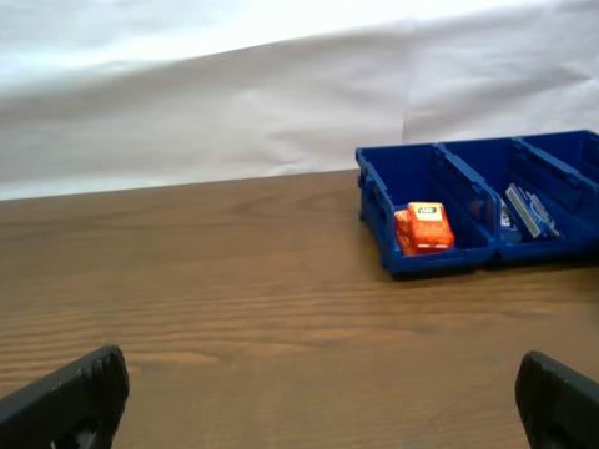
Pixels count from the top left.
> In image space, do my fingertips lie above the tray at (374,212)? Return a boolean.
false
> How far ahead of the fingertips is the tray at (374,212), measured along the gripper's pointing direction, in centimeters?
32.1 centimeters
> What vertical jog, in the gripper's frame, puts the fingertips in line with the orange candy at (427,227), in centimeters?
10.1 centimeters down
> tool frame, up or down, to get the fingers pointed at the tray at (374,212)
down
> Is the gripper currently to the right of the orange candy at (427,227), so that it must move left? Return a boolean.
false
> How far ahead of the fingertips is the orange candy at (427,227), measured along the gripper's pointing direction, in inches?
11.1 inches
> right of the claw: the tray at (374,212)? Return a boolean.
true
